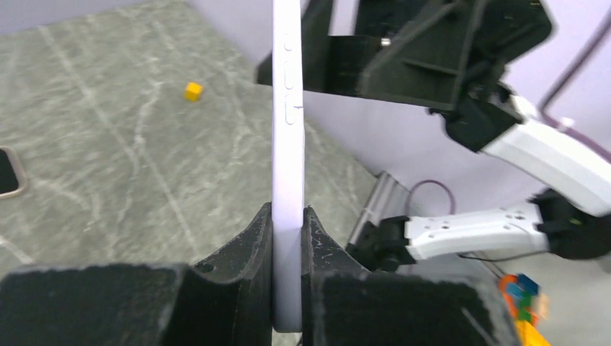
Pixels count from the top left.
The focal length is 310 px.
Measured from the camera, the spot at pixel column 575, row 254 is 41.4 cm away.
Measured in 3D, the distance from the spot at pixel column 447, row 94 to the spot at pixel column 535, row 228 is 34.3 cm.
The spot at pixel column 535, row 228 and the spot at pixel column 318, row 64 differ in depth, and the closer of them is the spot at pixel column 318, row 64.
Of the spot at pixel column 558, row 259 and the spot at pixel column 447, row 94, the more remote from the camera is the spot at pixel column 558, row 259.
